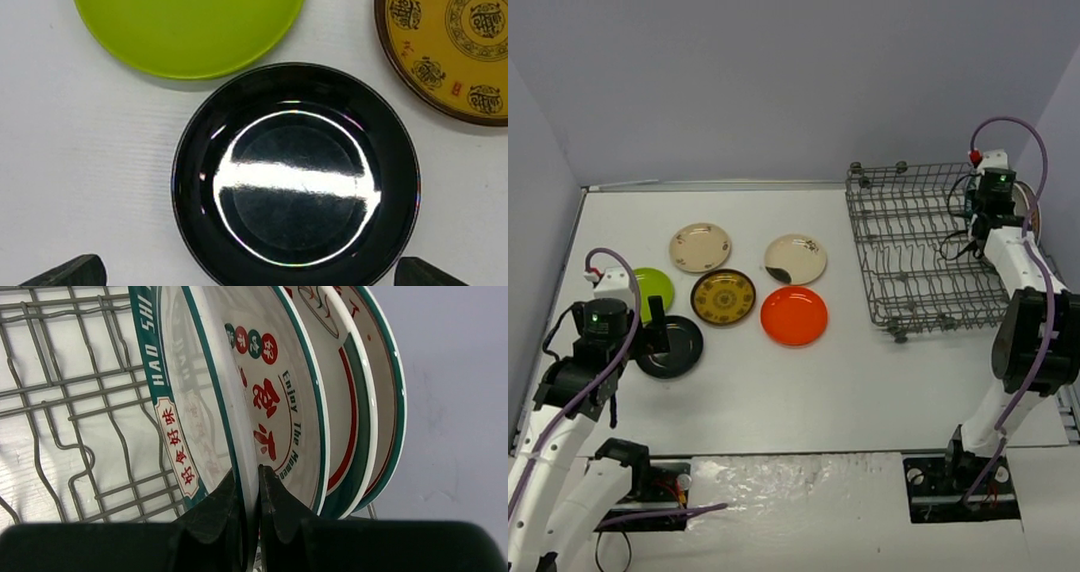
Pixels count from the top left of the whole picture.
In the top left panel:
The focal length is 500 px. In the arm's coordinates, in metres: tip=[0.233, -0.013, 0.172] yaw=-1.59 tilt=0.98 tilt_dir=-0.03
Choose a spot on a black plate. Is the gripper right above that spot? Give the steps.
Black plate: at (296, 186)
Going straight down, the gripper lands at: (254, 262)
Error right in the picture ≈ 0.026 m
Error up in the picture ≈ 0.048 m
Picture right, in the arm's axes = (cos(yaw), sin(yaw)) = (cos(-1.59), sin(-1.59)) = (-0.019, -1.000)
Picture up, in the arm's axes = (-sin(yaw), cos(yaw)) = (1.000, -0.019)
Move = error right * picture right + error up * picture up = 0.026 * (-0.019, -1.000) + 0.048 * (1.000, -0.019) = (0.048, -0.027) m
New position = tip + move = (0.233, -0.013) + (0.048, -0.027) = (0.281, -0.040) m
Distance to move = sqrt(0.048^2 + (-0.027)^2) = 0.055 m
Lined up (within 0.02 m)? 0.055 >= 0.02, so no
